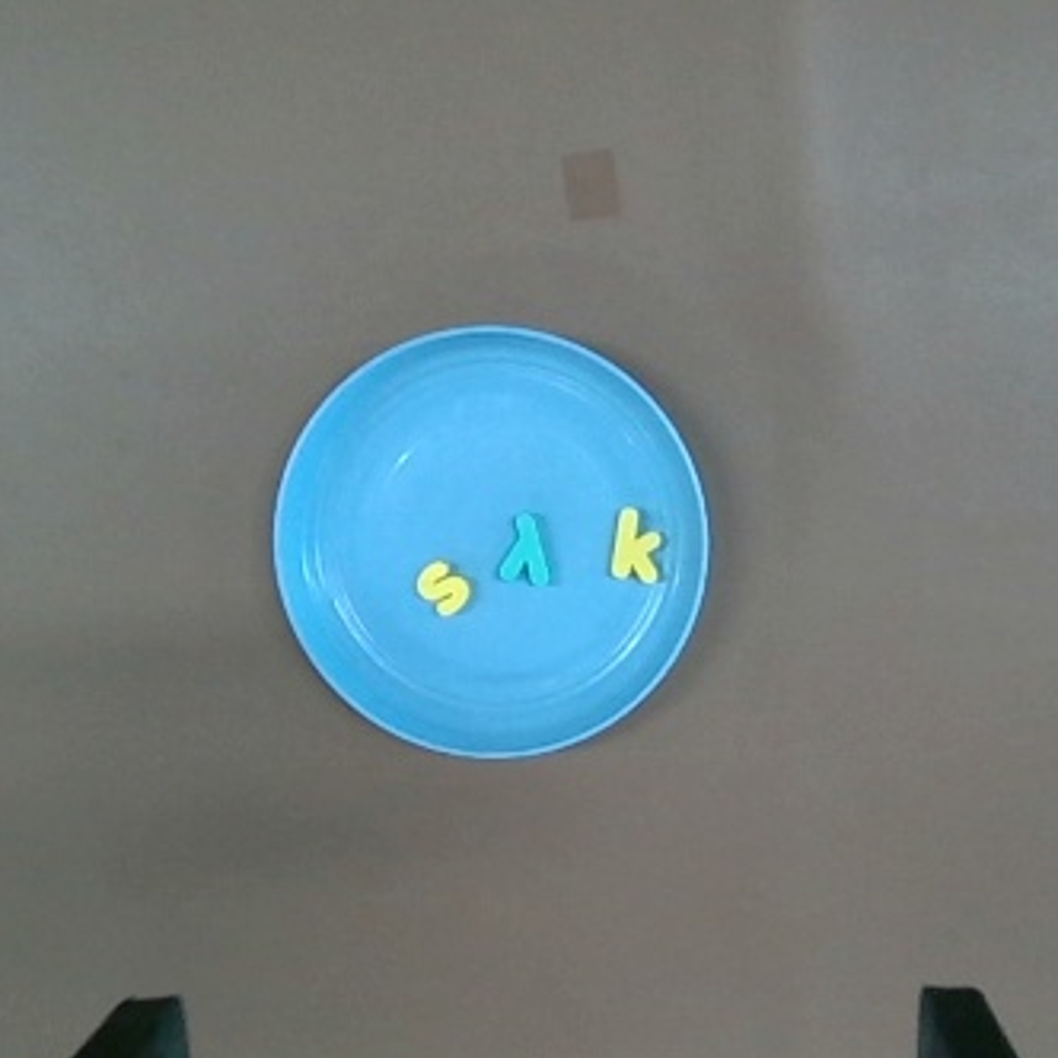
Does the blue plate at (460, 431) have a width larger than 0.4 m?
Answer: no
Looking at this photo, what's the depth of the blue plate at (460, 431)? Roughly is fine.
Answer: about 0.57 m
